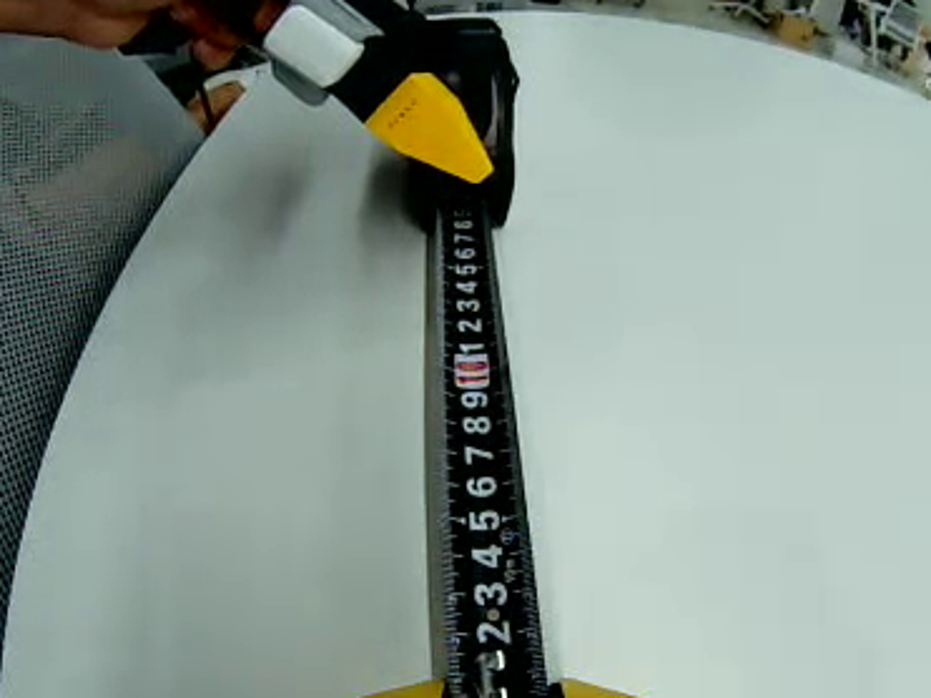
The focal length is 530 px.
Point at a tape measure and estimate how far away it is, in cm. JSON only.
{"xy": [488, 571], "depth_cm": 12.4}
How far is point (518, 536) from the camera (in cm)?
13.0
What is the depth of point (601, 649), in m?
0.133
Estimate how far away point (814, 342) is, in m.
0.195
